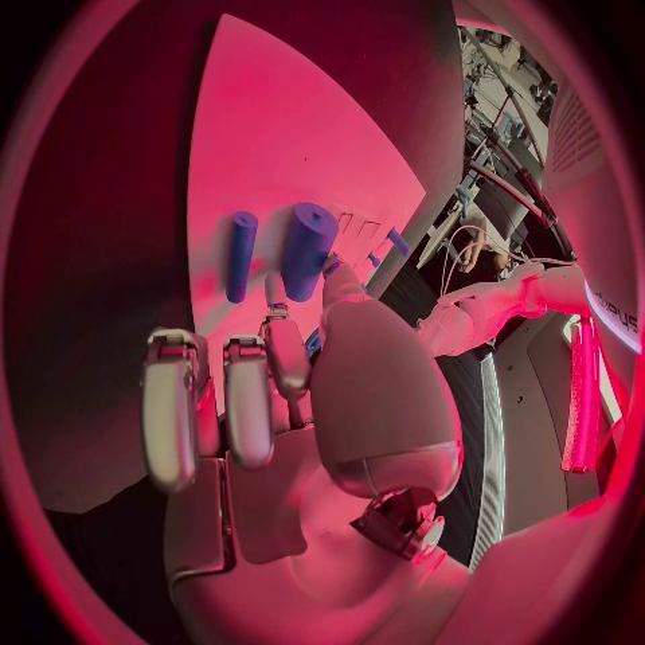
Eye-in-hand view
Question: Check if point (379, 137) is closer to camera than point (390, 153).
Answer: Yes.

Question: Need depth of point (410, 168) from the camera. Tell me briefly.
Answer: Estimated at 18.6 centimeters.

Question: Between point (379, 137) and point (390, 153), what's the distance? Tell me briefly.
Answer: Approximately 3.1 centimeters.

Question: Tell me the distance from the viewpoint to point (165, 242). Tell me briefly.
Answer: 7.1 centimeters from the camera.

